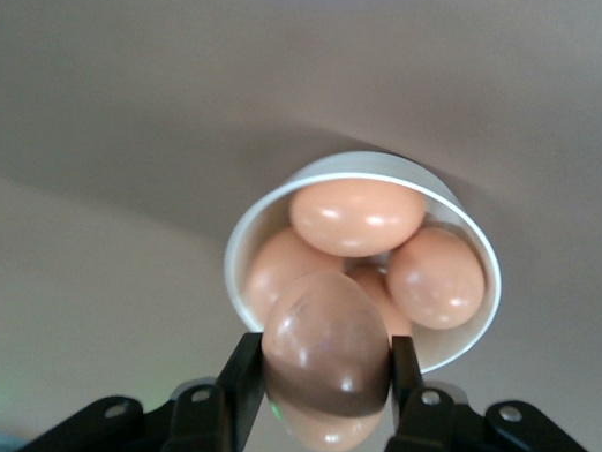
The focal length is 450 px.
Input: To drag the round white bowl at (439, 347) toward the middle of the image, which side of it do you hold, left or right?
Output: Left
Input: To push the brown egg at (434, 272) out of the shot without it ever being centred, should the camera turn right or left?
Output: Left
